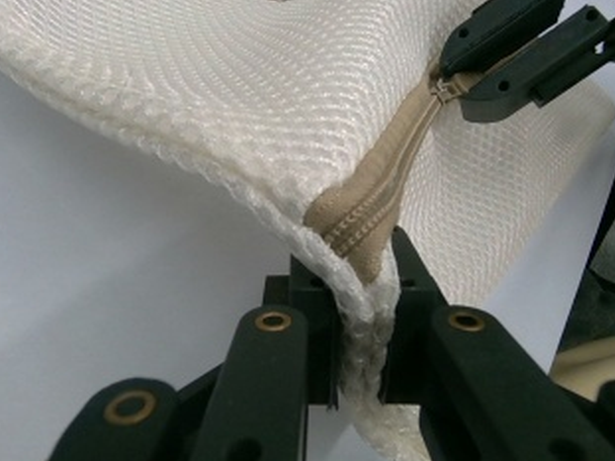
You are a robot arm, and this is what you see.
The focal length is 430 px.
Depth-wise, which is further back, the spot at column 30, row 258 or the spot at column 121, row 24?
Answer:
The spot at column 121, row 24
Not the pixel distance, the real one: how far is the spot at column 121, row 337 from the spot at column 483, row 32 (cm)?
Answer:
12.5 centimeters
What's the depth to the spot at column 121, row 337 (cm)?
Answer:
10.3 centimeters
